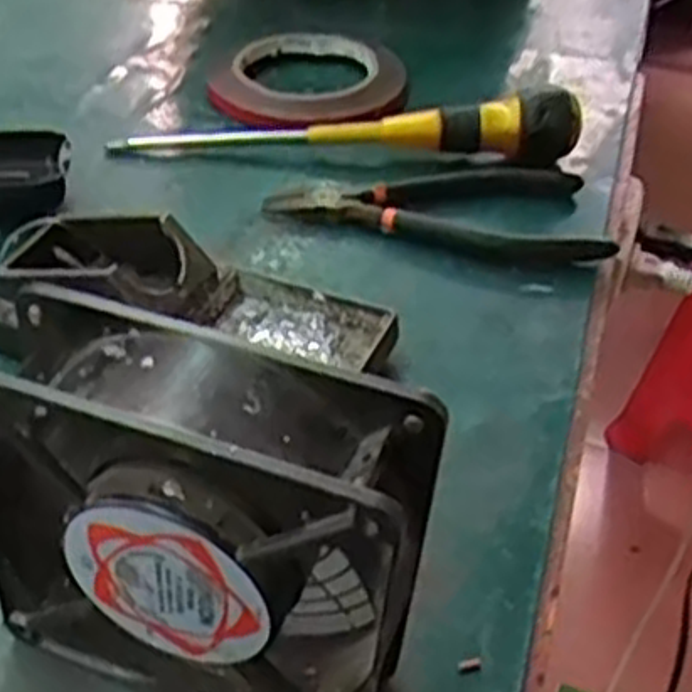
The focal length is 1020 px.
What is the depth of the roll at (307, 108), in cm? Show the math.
Edges: (207, 85), (407, 73)
Physical size across the line of sight ≈ 11.6 cm
Size in the image = √((407 - 207)² + (85 - 73)²) = 200 px
Distance from the camera = focal length · physical size / size in the image = 1020 · 11.6 / 200 = 59.2 cm
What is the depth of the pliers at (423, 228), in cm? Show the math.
Edges: (264, 200), (572, 200)
Physical size across the line of sight ≈ 14.8 cm
Size in the image = 572 - 264 = 308 px
Distance from the camera = focal length · physical size / size in the image = 1020 · 14.8 / 308 = 49.0 cm
